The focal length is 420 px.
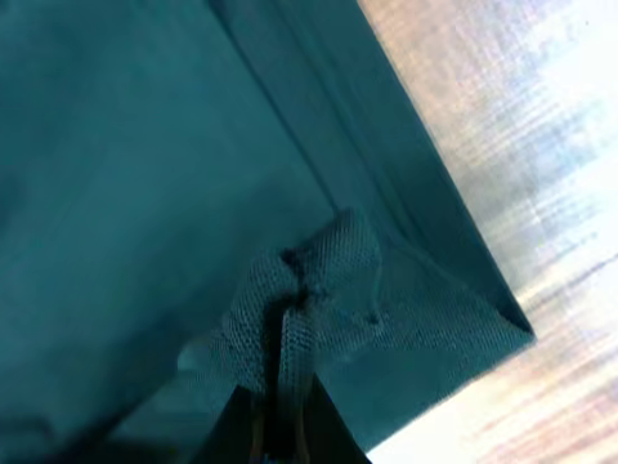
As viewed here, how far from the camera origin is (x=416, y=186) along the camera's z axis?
12.2 centimetres

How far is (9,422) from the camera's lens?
14.7cm

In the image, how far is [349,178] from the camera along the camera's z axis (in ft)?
0.402

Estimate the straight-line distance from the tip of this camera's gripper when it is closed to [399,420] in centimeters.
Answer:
5.7

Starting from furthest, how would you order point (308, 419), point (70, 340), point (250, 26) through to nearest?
1. point (70, 340)
2. point (250, 26)
3. point (308, 419)

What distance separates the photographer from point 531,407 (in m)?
0.130

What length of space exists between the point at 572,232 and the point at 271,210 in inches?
3.42

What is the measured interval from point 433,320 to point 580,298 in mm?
43

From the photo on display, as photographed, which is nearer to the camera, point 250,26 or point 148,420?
point 250,26

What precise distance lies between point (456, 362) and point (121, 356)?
10.9 cm

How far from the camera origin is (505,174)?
0.405ft

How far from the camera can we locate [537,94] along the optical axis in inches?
4.70

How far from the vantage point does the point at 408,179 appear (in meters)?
0.122

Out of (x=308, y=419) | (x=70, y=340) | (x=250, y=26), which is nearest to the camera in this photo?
(x=308, y=419)

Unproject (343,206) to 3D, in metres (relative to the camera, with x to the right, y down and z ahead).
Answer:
(0.010, -0.007, 0.124)

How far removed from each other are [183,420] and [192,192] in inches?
3.07

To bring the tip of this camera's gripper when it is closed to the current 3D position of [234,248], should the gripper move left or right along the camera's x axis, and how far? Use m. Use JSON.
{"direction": "left", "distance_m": 0.018}

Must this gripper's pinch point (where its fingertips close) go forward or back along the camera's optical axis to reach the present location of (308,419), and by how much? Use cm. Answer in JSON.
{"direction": "back", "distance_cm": 2.8}

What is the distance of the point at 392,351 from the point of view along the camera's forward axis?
12.6 cm

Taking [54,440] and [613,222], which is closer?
[613,222]

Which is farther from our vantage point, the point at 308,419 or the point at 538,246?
the point at 538,246

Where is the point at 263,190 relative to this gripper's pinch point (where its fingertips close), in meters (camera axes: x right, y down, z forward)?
(-0.009, -0.047, 0.030)

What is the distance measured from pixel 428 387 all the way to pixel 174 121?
0.111m

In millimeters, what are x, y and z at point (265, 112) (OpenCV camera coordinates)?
(-13, -35, 121)

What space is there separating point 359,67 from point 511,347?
9.4 centimetres

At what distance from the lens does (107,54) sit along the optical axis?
11.9cm

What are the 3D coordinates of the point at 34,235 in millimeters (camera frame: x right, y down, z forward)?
(-91, 1, 133)
